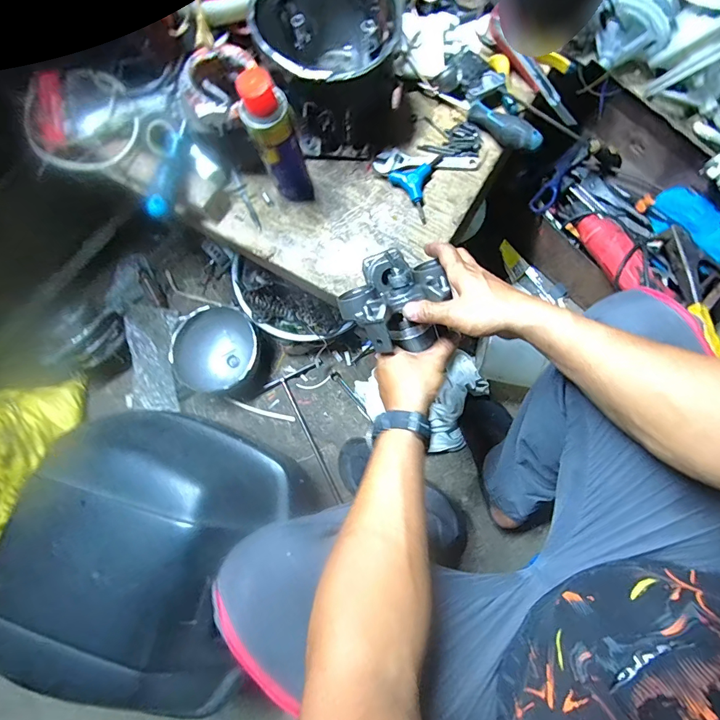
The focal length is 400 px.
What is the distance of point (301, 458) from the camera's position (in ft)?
2.683

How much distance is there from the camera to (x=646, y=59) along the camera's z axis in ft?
2.267

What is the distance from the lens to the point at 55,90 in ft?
1.980

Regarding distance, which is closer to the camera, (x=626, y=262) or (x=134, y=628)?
(x=134, y=628)

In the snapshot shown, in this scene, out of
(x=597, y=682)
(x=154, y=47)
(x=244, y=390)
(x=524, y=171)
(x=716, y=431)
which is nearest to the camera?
(x=597, y=682)

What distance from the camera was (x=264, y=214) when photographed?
582 millimetres

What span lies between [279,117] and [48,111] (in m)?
0.380

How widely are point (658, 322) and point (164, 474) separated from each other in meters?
0.614

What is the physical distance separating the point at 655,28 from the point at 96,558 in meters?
1.172

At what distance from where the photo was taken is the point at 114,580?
0.507 m

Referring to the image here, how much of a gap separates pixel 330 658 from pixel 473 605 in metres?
0.204

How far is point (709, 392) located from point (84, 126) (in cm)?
77.5

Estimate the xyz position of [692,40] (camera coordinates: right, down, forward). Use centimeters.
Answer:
(55.1, -52.6, 62.7)

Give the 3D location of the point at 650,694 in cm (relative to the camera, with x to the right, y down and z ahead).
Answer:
(14.4, 16.6, 18.1)

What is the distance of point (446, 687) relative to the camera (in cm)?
36.8

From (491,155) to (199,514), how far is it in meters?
0.634

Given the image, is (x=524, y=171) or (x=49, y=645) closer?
(x=49, y=645)

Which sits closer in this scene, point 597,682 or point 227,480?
point 597,682

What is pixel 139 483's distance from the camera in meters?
0.545

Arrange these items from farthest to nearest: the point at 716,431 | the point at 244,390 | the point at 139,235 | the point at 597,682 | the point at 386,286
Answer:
the point at 139,235
the point at 244,390
the point at 386,286
the point at 716,431
the point at 597,682

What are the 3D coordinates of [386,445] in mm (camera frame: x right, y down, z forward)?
(28, 84, 386)

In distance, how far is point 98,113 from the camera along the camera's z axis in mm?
576

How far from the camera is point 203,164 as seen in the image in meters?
0.574
